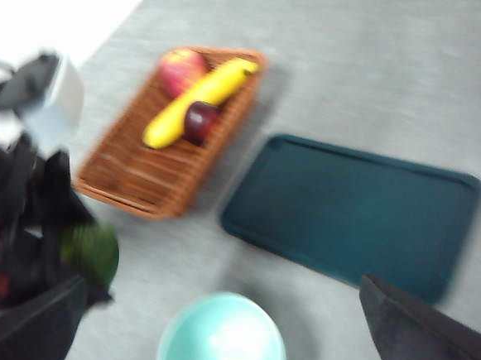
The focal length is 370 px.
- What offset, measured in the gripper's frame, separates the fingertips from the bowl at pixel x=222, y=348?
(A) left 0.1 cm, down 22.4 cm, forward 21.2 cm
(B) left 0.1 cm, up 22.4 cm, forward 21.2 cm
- A
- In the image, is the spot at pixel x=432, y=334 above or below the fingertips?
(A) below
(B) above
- A
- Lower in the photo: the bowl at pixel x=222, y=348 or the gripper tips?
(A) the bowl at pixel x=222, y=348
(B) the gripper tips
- A
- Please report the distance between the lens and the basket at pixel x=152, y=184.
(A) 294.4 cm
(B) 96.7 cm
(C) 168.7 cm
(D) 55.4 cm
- D
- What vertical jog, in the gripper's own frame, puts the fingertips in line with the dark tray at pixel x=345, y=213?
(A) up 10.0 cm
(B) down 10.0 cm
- B
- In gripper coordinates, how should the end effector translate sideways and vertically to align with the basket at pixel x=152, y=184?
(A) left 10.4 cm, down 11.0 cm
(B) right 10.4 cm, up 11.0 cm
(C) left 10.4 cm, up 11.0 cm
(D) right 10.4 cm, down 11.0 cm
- A
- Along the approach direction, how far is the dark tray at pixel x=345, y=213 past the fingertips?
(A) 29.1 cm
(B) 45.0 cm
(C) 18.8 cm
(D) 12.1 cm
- A
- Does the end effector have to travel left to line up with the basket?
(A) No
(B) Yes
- B
